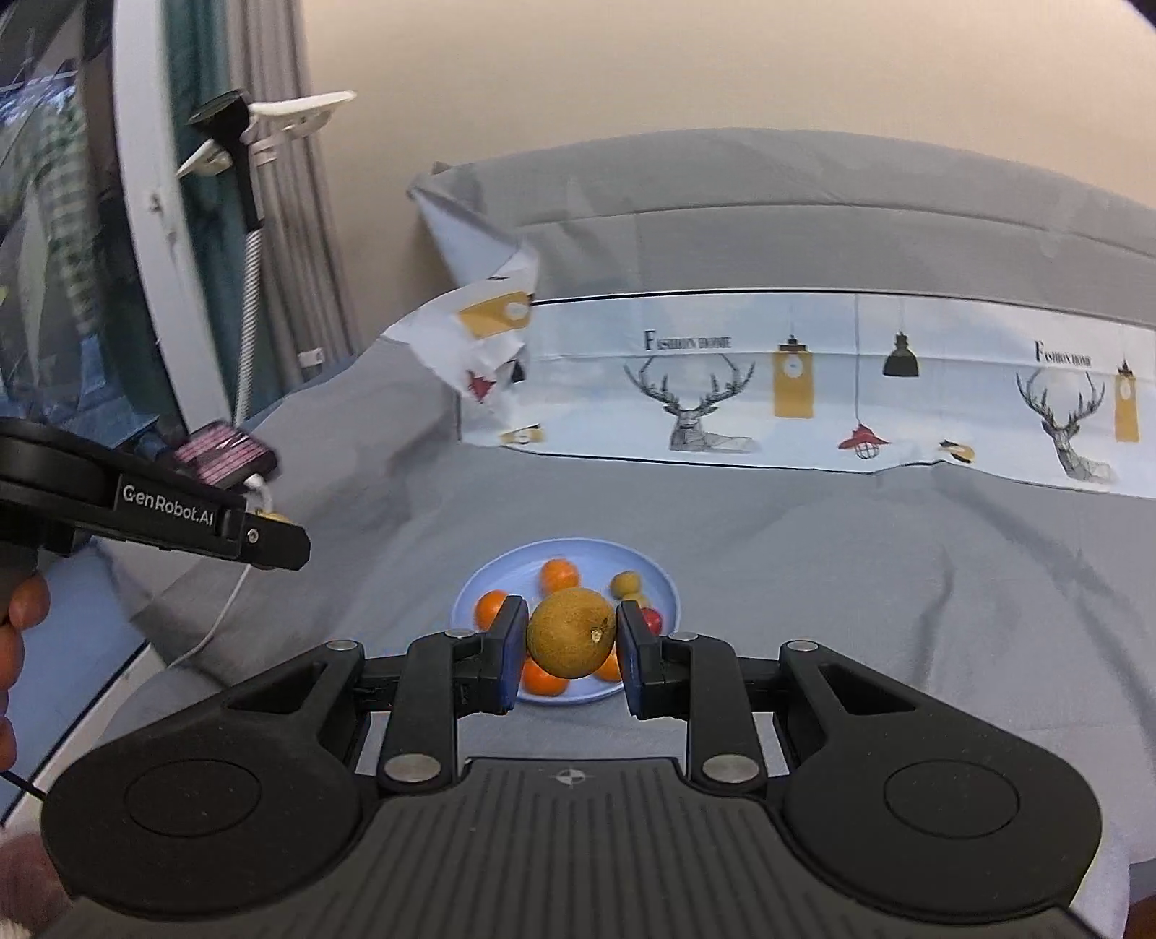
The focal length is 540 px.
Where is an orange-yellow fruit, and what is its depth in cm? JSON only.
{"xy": [571, 627], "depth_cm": 12.3}
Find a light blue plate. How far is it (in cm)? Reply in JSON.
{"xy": [596, 559], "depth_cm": 52.1}
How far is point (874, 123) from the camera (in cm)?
62.2
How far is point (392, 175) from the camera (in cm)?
94.0
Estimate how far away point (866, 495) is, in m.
0.568
